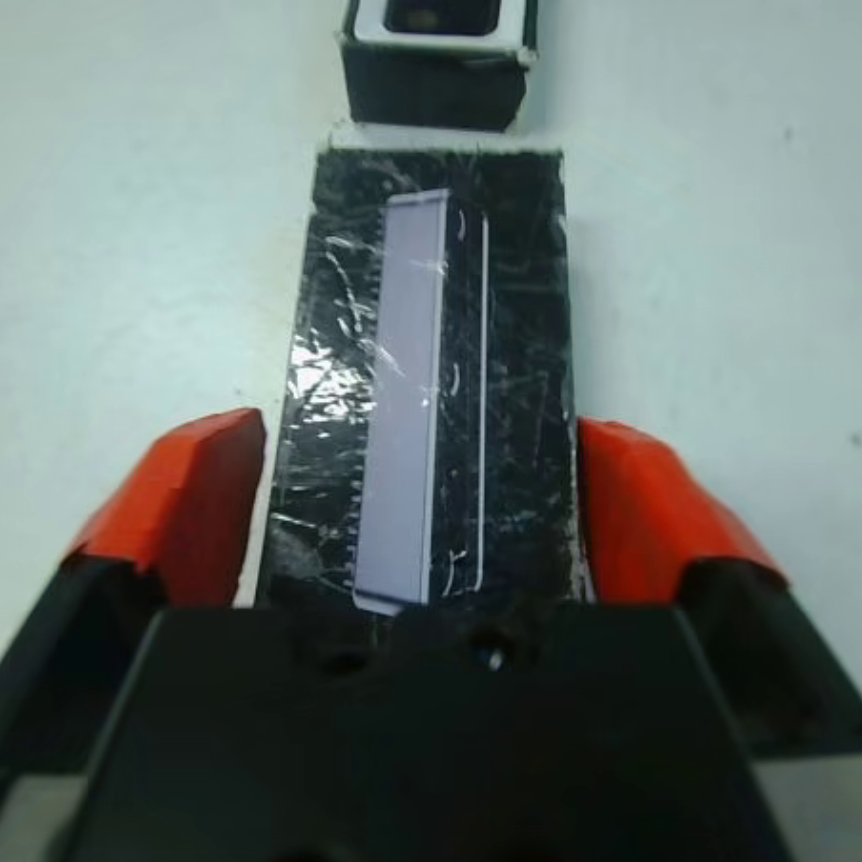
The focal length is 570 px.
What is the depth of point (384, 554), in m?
0.101
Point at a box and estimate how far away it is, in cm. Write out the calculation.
Location: (426, 477)
Opposite edges: (288, 383), (571, 383)
Apparent span = 571 - 288 = 283 px
Real span ≈ 5.6 cm
Distance from the camera = focal length · real span / apparent span = 570 · 5.6 / 283 = 11.3 cm
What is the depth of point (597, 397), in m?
0.139
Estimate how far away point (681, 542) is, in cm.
8.0
